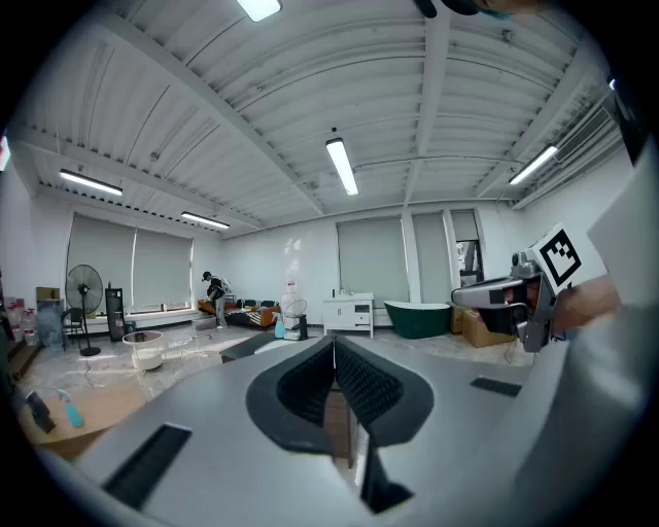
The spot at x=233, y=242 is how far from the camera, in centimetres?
462.5 centimetres.
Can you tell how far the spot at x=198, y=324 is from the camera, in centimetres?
299.8 centimetres.
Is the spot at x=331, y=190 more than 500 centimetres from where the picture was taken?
No.
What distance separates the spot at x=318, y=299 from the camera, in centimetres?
357.1 centimetres.
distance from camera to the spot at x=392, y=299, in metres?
3.223 metres.
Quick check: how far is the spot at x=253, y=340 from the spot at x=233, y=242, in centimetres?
464.4 centimetres.
